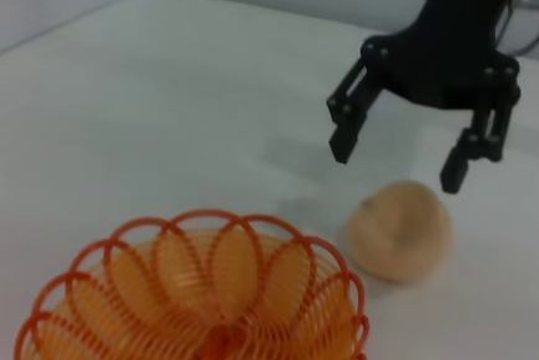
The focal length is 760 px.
**Question:** With the gripper opened to 14 centimeters, will the pastry fit between the fingers?
**Answer:** yes

**Question:** dist the pastry located at x=399, y=230 to the basket located at x=194, y=335? Tell me briefly.
**Answer:** I'd say 14.2 centimeters.

**Question:** Could you figure out which of the basket and the pastry is farther away? Tell me briefly.
**Answer:** The pastry, it's more distant.

